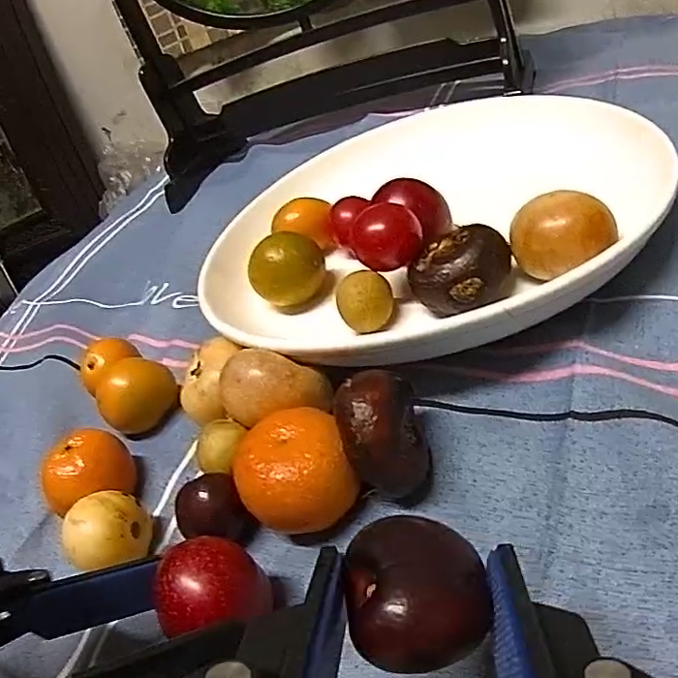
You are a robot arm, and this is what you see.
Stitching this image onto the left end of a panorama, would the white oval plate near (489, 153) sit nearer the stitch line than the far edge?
yes
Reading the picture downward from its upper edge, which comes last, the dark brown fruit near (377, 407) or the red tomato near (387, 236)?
the dark brown fruit
